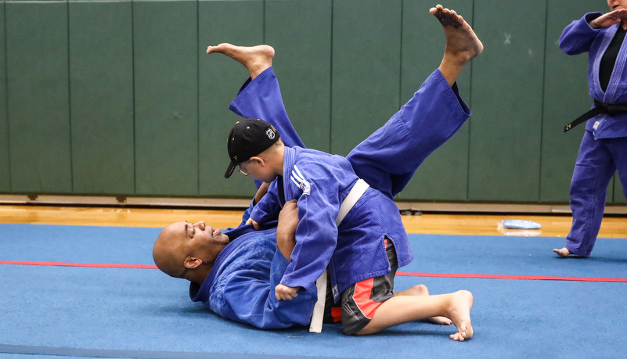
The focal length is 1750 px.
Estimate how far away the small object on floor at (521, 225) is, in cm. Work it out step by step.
Edge pixels: (502, 224), (541, 224)
Real size ≈ 20.6 cm
Size in pixels = 541 - 502 = 39 px
Depth = focal length · real size / size in pixels = 1750 · 20.6 / 39 = 924.4 cm
